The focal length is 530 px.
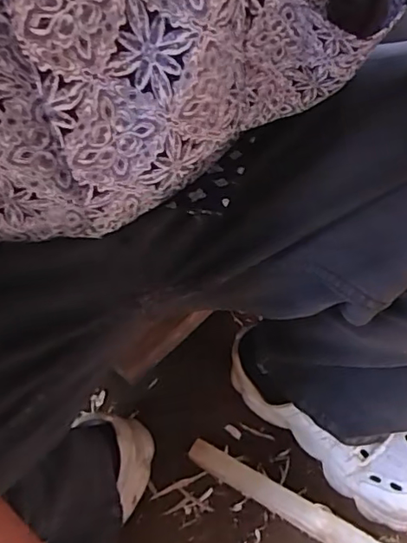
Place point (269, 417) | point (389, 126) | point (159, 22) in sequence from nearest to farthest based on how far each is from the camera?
point (159, 22), point (389, 126), point (269, 417)

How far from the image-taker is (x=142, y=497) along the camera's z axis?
63.0cm

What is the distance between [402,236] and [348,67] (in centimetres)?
9.8

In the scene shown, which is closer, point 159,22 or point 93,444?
point 159,22

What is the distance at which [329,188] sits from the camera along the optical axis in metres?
0.318

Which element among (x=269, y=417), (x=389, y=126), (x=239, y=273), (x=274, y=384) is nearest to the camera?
(x=389, y=126)

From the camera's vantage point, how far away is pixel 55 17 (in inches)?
7.26

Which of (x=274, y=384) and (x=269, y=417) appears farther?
(x=269, y=417)

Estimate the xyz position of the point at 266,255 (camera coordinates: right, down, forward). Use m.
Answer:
(0.044, -0.010, 0.346)

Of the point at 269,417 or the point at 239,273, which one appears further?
the point at 269,417

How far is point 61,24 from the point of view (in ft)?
0.612

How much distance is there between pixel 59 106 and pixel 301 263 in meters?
0.184

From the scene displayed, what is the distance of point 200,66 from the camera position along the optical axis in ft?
0.685

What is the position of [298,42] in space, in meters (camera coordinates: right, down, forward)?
(0.046, -0.107, 0.242)

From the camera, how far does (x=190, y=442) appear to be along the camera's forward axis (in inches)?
26.07

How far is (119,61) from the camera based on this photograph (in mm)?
207

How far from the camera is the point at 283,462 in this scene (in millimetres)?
609

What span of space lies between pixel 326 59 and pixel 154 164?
0.094 metres

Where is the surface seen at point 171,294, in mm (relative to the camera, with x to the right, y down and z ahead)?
(-19, 16, 383)

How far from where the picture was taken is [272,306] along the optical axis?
1.234 ft

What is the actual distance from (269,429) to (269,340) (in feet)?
0.469

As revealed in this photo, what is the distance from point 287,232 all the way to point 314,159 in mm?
49

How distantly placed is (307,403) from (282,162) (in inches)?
10.86
